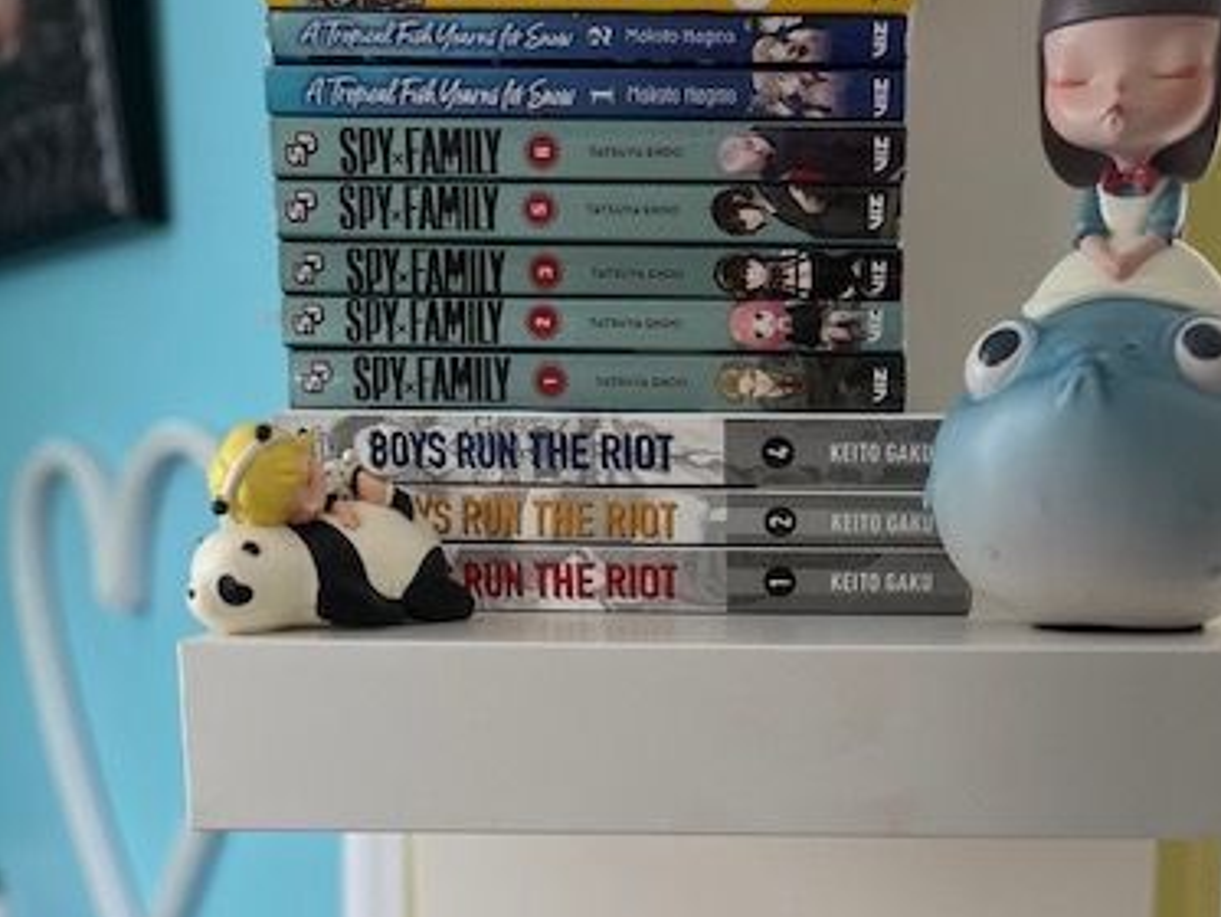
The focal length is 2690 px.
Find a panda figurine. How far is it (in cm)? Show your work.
Position in the image: (312, 545)
Opposite edges: (214, 509), (473, 597)
Apparent size = √((473 - 214)² + (597 - 509)²) = 274 px
Real size ≈ 8.2 cm
Depth = focal length · real size / apparent size = 2690 · 8.2 / 274 = 80.5 cm
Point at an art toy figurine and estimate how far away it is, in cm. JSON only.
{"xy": [1127, 319], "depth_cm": 80.3}
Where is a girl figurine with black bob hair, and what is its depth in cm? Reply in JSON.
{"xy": [1144, 96], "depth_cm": 81.0}
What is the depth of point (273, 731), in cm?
78.2
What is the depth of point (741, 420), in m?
0.849
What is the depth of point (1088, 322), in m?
0.805
